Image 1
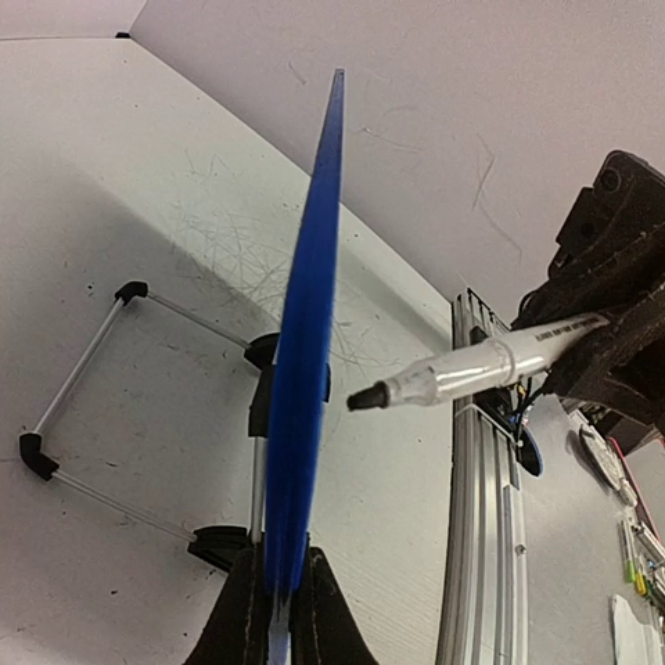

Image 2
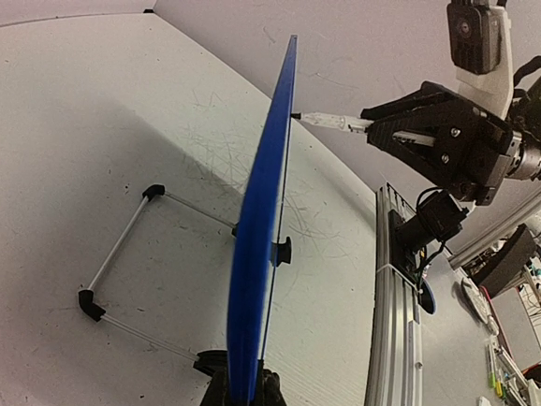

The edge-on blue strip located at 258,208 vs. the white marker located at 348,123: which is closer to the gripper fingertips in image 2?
The edge-on blue strip
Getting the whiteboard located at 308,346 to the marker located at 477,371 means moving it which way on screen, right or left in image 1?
Right
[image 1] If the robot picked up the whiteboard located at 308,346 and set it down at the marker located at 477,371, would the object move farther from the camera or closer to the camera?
Farther
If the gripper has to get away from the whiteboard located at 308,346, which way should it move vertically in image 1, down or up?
Down
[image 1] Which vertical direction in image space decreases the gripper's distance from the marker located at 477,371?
Up
